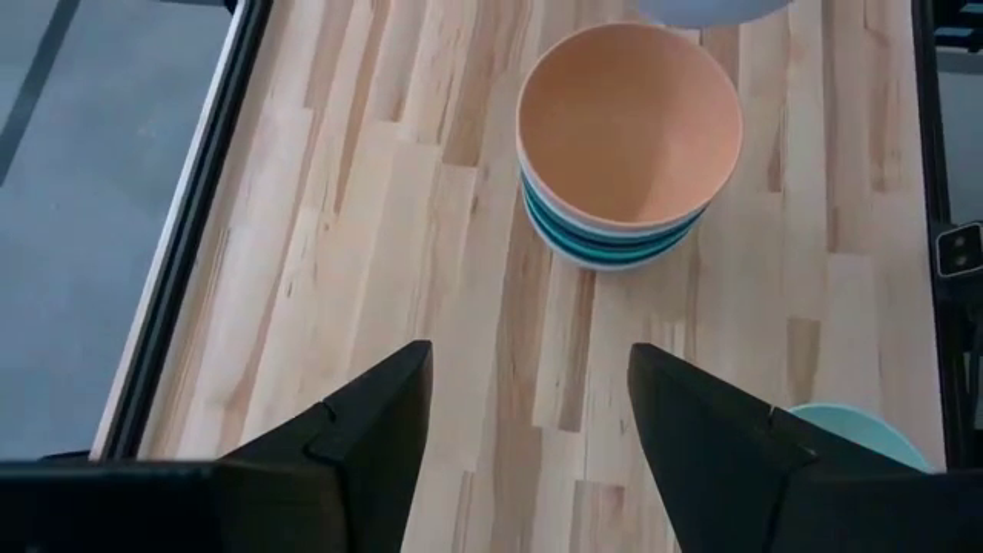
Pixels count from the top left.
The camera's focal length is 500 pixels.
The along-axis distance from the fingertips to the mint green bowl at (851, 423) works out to 21.6 cm.
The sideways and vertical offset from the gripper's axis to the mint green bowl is 25.8 cm right and 17.2 cm down.
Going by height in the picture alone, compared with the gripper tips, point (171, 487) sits lower.
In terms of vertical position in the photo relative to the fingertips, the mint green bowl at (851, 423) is further down.
